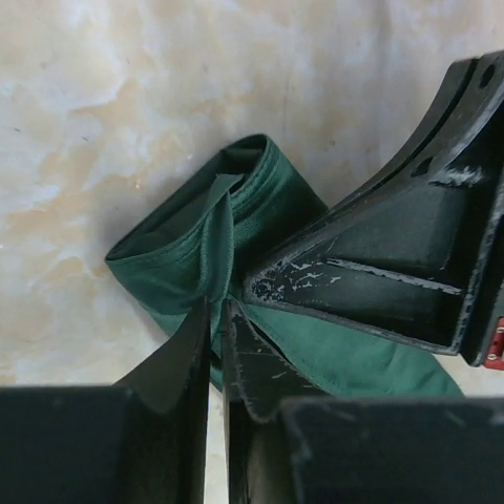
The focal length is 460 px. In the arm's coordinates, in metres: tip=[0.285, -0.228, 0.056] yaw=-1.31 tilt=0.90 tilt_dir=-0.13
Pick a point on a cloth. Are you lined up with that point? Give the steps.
Cloth: at (244, 204)
Going straight down, the gripper lands at: (171, 293)
Error right in the image ≈ 0.026 m
Error up in the image ≈ 0.036 m
Image right, in the arm's axes = (cos(yaw), sin(yaw)) = (cos(-1.31), sin(-1.31)) = (0.258, -0.966)
Image up, in the arm's axes = (-sin(yaw), cos(yaw)) = (0.966, 0.258)
Move = error right × image right + error up × image up = 0.026 × (0.258, -0.966) + 0.036 × (0.966, 0.258) = (0.041, -0.016) m
Target = tip + move = (0.285, -0.228) + (0.041, -0.016) = (0.326, -0.244) m
Length of the move = √(0.041² + (-0.016)²) = 0.044 m
Lined up (within 0.02 m)? 0.044 ≥ 0.02, so no
